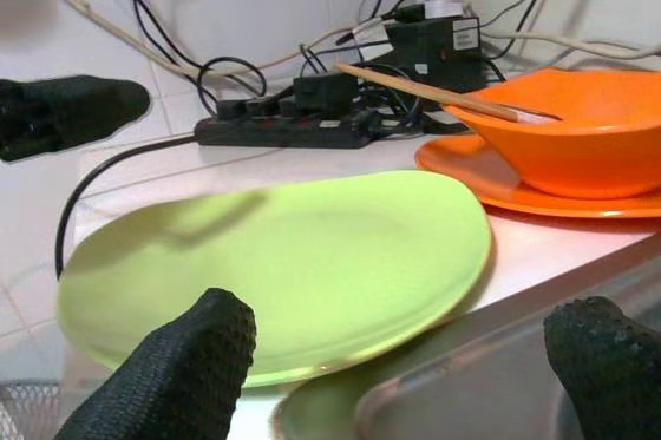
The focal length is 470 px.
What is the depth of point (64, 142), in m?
0.19
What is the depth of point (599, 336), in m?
0.08
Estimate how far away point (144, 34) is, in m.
0.61
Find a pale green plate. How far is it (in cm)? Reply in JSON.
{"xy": [345, 266], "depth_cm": 24.4}
